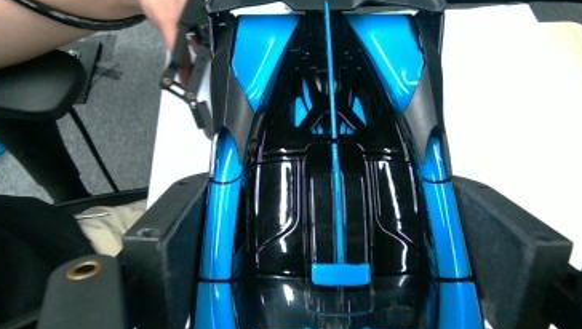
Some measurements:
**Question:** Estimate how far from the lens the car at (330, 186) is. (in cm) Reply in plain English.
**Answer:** Approximately 8.1 cm.

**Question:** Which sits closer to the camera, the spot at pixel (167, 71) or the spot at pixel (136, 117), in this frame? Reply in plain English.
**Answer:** The spot at pixel (167, 71).

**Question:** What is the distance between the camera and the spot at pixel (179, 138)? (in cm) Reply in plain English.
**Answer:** The camera is 37.9 cm from the spot at pixel (179, 138).

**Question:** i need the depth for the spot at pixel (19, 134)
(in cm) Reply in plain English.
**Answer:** The depth is 40.2 cm.

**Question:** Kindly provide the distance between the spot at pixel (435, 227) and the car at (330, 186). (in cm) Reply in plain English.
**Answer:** 2.6 cm

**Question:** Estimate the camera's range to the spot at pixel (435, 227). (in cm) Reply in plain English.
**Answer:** It's about 7.9 cm away.

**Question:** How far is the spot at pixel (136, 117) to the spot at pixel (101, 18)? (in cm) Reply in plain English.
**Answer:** Approximately 94.7 cm.

